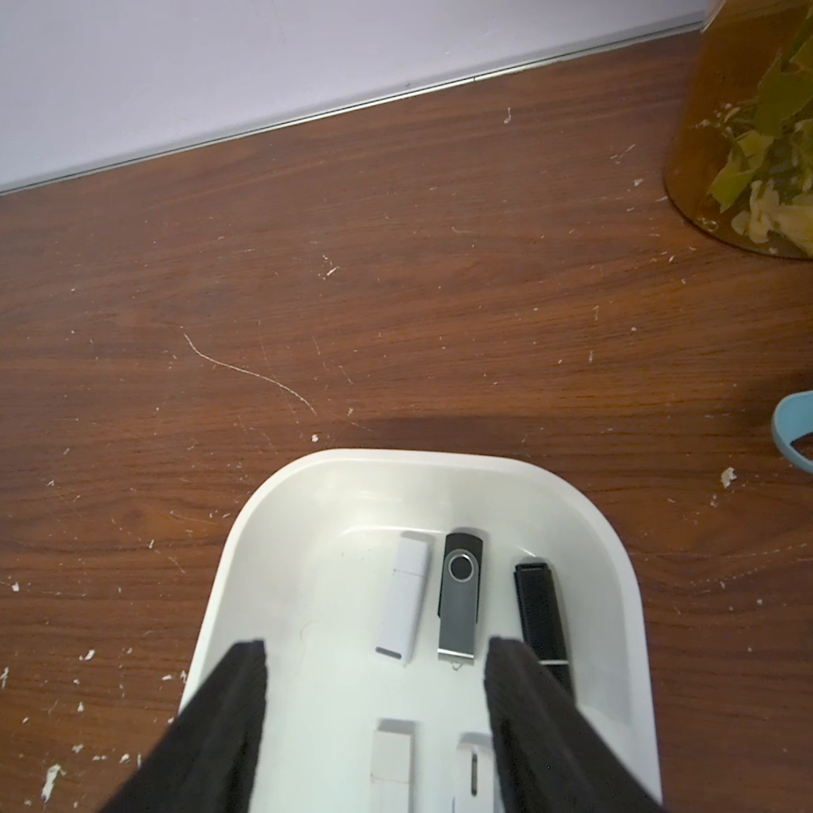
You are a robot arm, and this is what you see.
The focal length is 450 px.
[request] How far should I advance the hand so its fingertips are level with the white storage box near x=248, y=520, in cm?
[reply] 10.5
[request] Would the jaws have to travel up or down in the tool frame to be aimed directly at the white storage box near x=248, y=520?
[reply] down
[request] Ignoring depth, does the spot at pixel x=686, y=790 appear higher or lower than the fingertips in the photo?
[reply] lower
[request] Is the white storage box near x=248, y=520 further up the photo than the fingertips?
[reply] yes
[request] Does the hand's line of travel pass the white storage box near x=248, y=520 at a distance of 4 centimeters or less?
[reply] no
